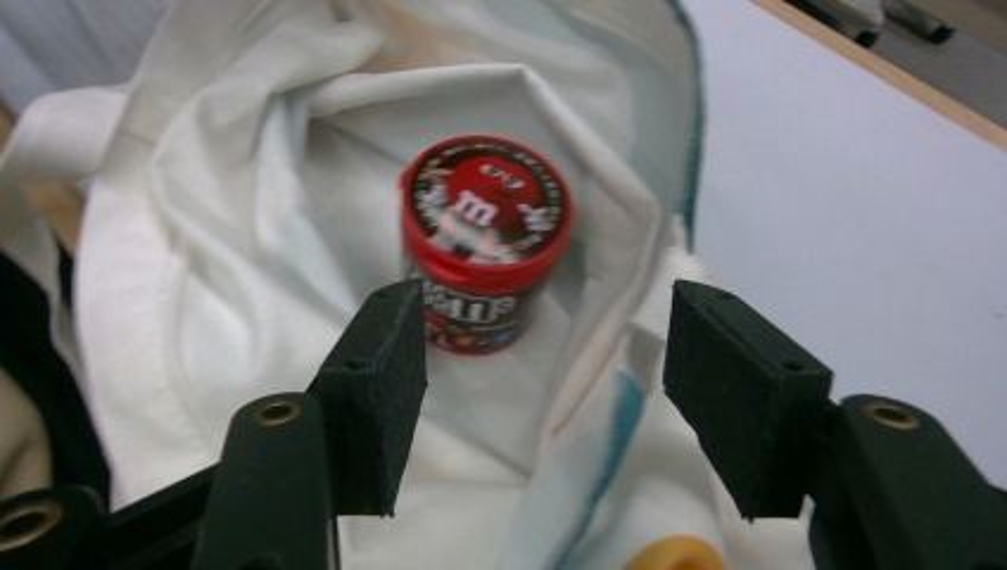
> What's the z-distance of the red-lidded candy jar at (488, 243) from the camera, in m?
Roughly 0.177 m.
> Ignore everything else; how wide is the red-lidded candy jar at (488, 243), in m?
0.057 m wide.
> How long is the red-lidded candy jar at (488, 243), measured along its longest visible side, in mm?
Around 91 mm long.
